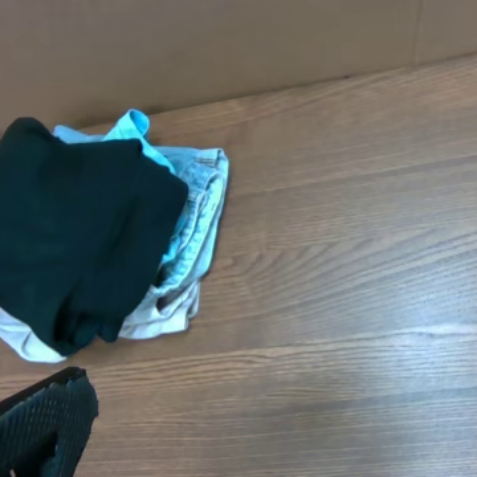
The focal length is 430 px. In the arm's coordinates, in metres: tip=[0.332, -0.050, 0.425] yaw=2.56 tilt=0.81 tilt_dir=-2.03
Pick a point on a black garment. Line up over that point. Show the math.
Black garment: at (61, 232)
Going straight down, the gripper lands at: (347, 394)
Error right in the image: about -0.269 m
Error up in the image: about 0.146 m
Image right, in the arm's axes = (cos(yaw), sin(yaw)) = (cos(2.56), sin(2.56)) = (-0.836, 0.549)
Image up, in the arm's axes = (-sin(yaw), cos(yaw)) = (-0.549, -0.836)
Move = error right * image right + error up * image up = -0.269 * (-0.836, 0.549) + 0.146 * (-0.549, -0.836) = (0.145, -0.270) m
Goal = tip + move = (0.332, -0.050) + (0.145, -0.270) = (0.477, -0.320) m
Length of the move = sqrt(0.145^2 + (-0.270)^2) = 0.306 m
Lined up before the move (within 0.02 m)? 0.306 >= 0.02, so no
